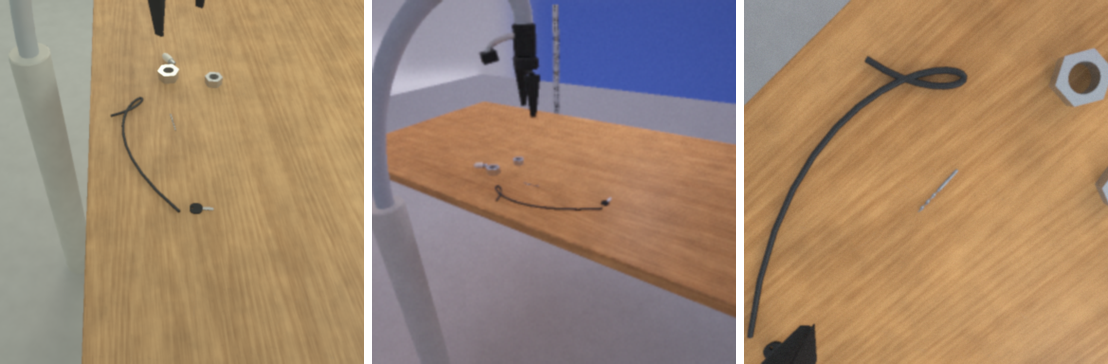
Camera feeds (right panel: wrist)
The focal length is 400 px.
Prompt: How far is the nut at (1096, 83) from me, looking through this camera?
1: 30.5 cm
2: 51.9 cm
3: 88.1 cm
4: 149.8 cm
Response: 1: 30.5 cm

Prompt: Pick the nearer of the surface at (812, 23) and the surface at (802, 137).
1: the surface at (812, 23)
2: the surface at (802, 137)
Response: 2: the surface at (802, 137)

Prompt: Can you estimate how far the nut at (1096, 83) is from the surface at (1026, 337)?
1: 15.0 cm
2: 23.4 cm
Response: 2: 23.4 cm

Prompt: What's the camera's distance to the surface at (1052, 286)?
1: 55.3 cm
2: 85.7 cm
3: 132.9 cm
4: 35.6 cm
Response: 4: 35.6 cm

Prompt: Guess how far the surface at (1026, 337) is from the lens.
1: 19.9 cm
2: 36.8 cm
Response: 2: 36.8 cm

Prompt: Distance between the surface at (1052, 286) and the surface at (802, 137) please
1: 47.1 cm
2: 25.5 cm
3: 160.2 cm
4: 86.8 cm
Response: 2: 25.5 cm

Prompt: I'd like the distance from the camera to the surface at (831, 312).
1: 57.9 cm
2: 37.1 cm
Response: 2: 37.1 cm

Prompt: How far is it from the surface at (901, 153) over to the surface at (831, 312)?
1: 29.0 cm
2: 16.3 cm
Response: 2: 16.3 cm

